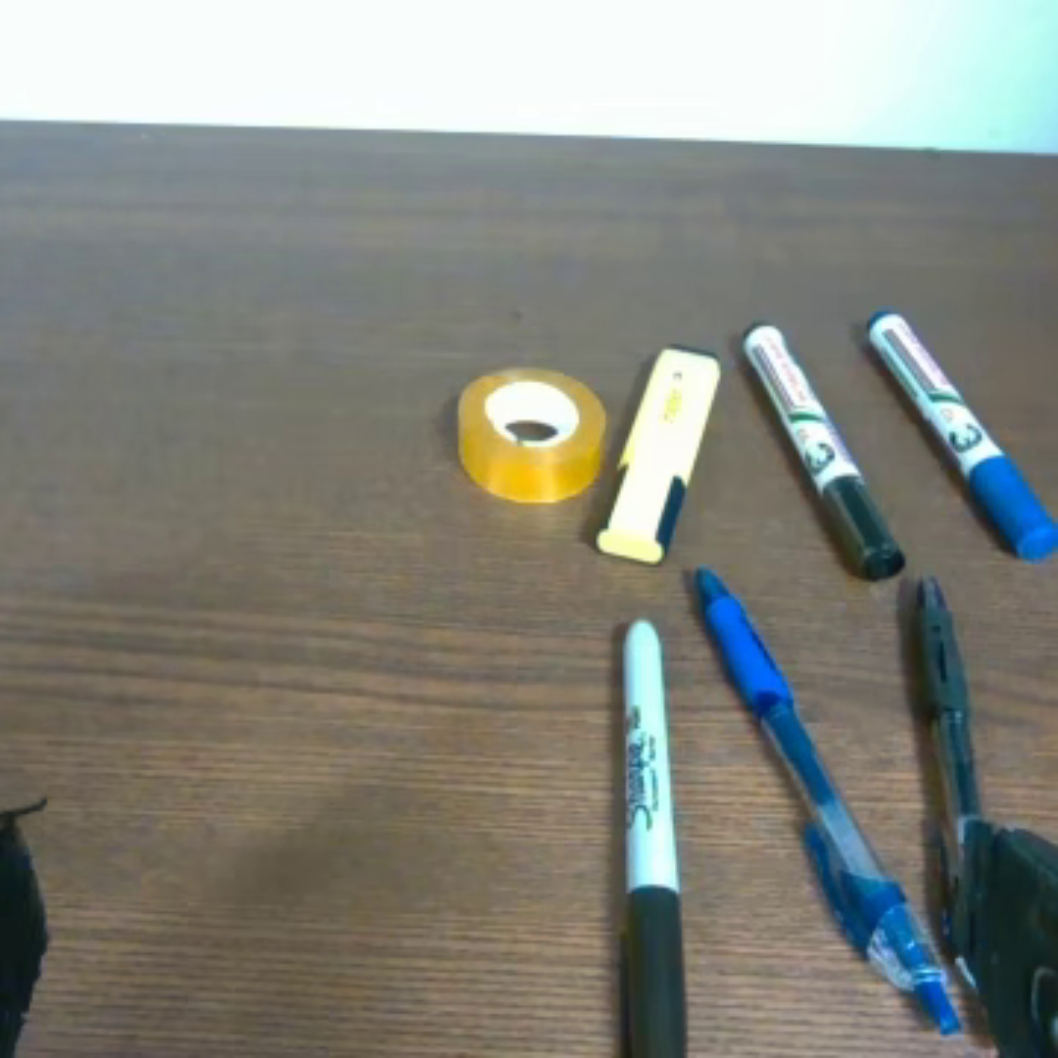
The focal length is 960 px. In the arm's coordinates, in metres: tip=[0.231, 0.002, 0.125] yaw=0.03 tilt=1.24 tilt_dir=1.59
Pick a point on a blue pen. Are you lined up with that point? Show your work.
Blue pen: pixel (865, 897)
Spot straight below the gripper: below the picture
Error right in the picture ≈ 0.089 m
Error up in the picture ≈ 0.060 m
Picture right, in the arm's axes = (cos(yaw), sin(yaw)) = (cos(0.03), sin(0.03)) = (1.000, 0.030)
Picture up, in the arm's axes = (-sin(yaw), cos(yaw)) = (-0.030, 1.000)
Move = error right · picture right + error up · picture up = 0.089 · (1.000, 0.030) + 0.060 · (-0.030, 1.000) = (0.087, 0.063) m
Target = tip + move = (0.231, 0.002) + (0.087, 0.063) = (0.318, 0.065) m
Distance to move = √(0.087² + 0.063²) = 0.107 m
Lined up (within 0.02 m)? 0.107 ≥ 0.02, so no
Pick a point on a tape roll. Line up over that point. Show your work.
Tape roll: pixel (533, 421)
Spot straight below the gripper: below the picture
Error right in the picture ≈ 0.011 m
Error up in the picture ≈ 0.244 m
Picture right, in the arm's axes = (cos(yaw), sin(yaw)) = (cos(0.03), sin(0.03)) = (1.000, 0.030)
Picture up, in the arm's axes = (-sin(yaw), cos(yaw)) = (-0.030, 1.000)
Move = error right · picture right + error up · picture up = 0.011 · (1.000, 0.030) + 0.244 · (-0.030, 1.000) = (0.004, 0.244) m
Target = tip + move = (0.231, 0.002) + (0.004, 0.244) = (0.235, 0.246) m
Distance to move = √(0.004² + 0.244²) = 0.244 m
Already lined up (within 0.02 m)? 0.244 ≥ 0.02, so no
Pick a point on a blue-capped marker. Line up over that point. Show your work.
Blue-capped marker: pixel (1030, 530)
Spot straight below the gripper: below the picture
Error right in the picture ≈ 0.178 m
Error up in the picture ≈ 0.187 m
Picture right, in the arm's axes = (cos(yaw), sin(yaw)) = (cos(0.03), sin(0.03)) = (1.000, 0.030)
Picture up, in the arm's axes = (-sin(yaw), cos(yaw)) = (-0.030, 1.000)
Move = error right · picture right + error up · picture up = 0.178 · (1.000, 0.030) + 0.187 · (-0.030, 1.000) = (0.172, 0.192) m
Target = tip + move = (0.231, 0.002) + (0.172, 0.192) = (0.403, 0.194) m
Distance to move = √(0.172² + 0.192²) = 0.258 m
Already lined up (within 0.02 m)? 0.258 ≥ 0.02, so no
